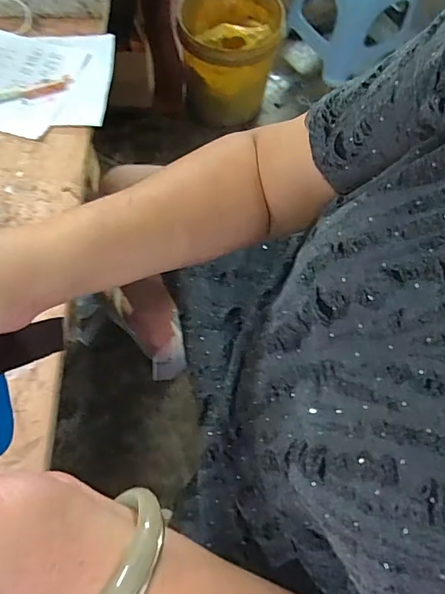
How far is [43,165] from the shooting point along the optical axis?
435 mm

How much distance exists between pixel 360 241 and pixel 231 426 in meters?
0.266

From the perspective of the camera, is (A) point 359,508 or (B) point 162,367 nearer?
(A) point 359,508

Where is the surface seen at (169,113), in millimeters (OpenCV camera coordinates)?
(-151, -519, 1235)

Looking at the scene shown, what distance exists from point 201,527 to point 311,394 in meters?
0.247

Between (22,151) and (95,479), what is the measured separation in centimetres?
76.4

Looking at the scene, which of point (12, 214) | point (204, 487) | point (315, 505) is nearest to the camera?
point (315, 505)

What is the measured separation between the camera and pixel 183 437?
1.044m

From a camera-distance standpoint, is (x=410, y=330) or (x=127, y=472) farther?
(x=127, y=472)

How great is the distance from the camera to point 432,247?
0.229 metres

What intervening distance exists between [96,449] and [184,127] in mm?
882

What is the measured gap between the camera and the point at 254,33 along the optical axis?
3.445 ft

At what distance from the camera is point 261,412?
0.381 metres

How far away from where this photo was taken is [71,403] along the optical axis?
1032mm

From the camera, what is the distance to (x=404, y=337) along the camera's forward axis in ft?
0.788

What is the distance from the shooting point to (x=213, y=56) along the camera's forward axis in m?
1.076

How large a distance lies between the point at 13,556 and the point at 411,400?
195 mm

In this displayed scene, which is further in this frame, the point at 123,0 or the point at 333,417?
the point at 123,0

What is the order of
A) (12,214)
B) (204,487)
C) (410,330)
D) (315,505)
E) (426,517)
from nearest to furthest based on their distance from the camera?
(426,517) → (410,330) → (315,505) → (12,214) → (204,487)

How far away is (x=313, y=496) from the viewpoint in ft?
0.903

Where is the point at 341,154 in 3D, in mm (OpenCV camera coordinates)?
(77, -94, 292)

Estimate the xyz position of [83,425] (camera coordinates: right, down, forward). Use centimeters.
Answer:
(-31.1, 28.1, 102.5)

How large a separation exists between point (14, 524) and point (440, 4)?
203.2 centimetres
